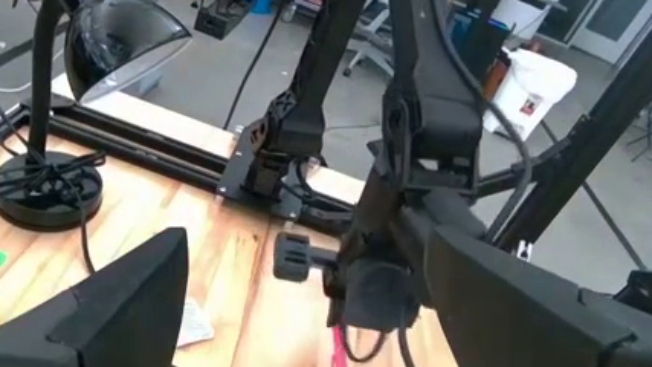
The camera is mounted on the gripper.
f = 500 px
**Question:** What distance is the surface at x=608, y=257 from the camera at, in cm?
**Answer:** ~307.9 centimetres

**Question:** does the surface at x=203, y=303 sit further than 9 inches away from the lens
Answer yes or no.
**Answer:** yes

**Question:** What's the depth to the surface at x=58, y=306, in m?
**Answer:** ~0.065 metres

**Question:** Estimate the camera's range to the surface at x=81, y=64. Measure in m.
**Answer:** ~0.425 metres

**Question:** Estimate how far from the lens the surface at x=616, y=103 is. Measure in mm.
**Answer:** ~618 millimetres

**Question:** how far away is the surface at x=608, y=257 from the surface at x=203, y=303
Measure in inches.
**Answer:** ~121.6 inches

